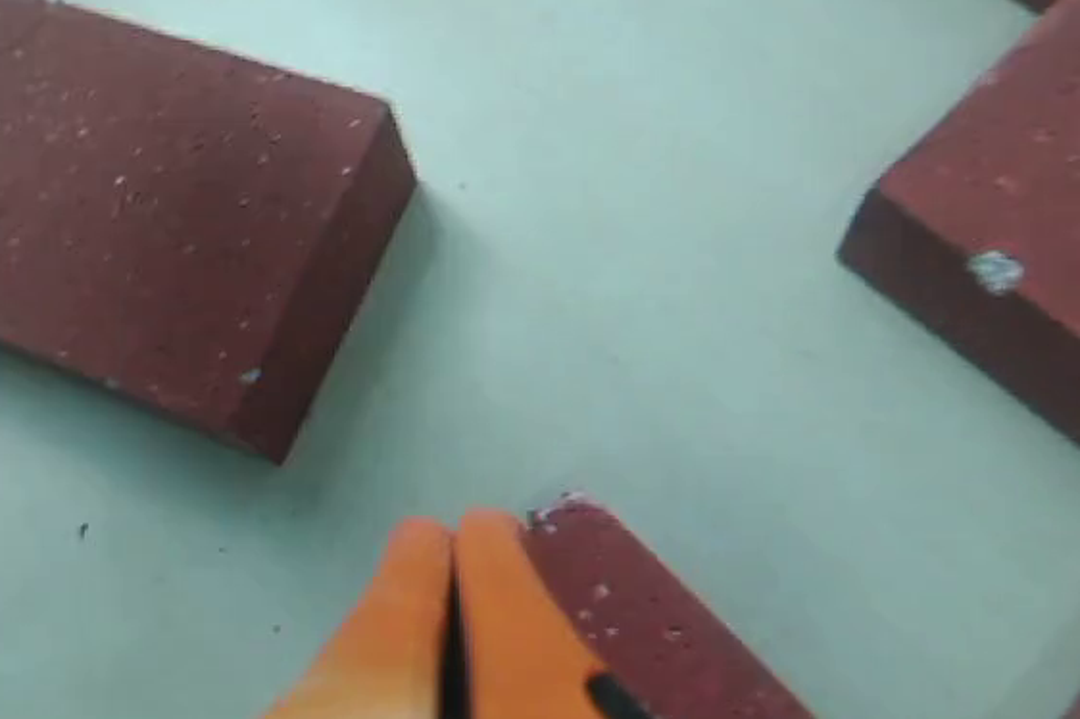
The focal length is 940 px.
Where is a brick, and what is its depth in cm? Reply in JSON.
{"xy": [160, 214], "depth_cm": 29.8}
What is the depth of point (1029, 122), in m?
0.27
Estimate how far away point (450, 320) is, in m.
0.32
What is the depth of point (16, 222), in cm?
30.4
